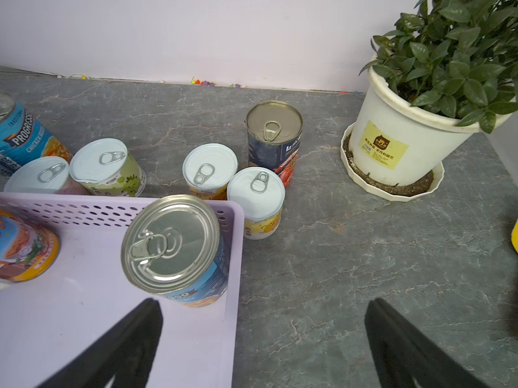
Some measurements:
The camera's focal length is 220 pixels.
Operator: Measure the gap from the fingertips to the blue silver-topped can @ (174, 248). Give it in cm.
Robot: 12.3
